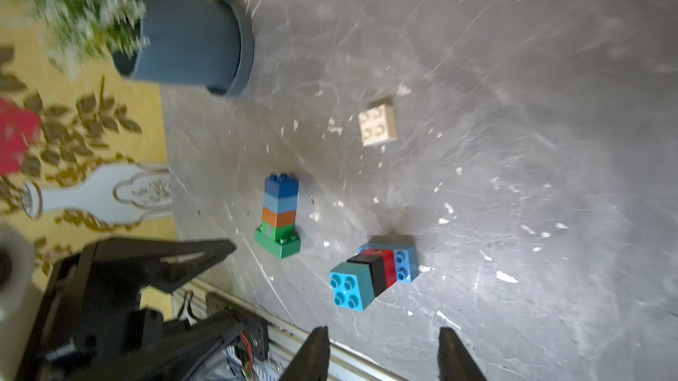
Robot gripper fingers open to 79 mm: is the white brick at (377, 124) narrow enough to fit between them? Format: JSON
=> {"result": true}
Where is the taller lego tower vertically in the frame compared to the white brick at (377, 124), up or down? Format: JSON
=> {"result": "down"}
